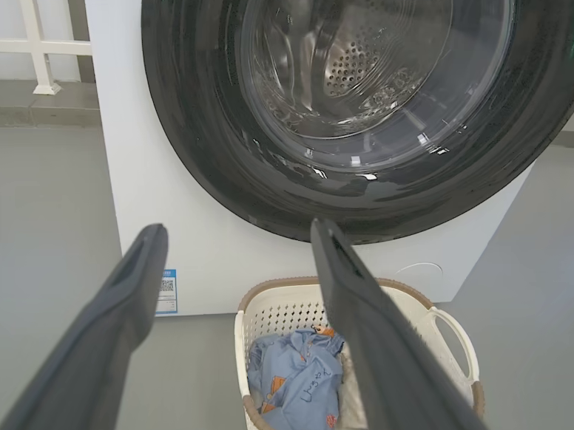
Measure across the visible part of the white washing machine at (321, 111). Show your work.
True span ~ 52.2 cm
Edges: (101, 111), (571, 111)
Span in the image = 571 - 101 = 470 px
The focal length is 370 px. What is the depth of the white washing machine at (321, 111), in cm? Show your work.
Depth = focal length * true span / span in the image = 370 * 52.2 / 470 = 41.1 cm
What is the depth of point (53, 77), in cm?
122.0
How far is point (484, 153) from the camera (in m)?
0.437
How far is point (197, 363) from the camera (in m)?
0.553
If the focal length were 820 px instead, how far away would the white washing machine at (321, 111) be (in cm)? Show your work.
Depth = focal length * true span / span in the image = 820 * 52.2 / 470 = 91.1 cm
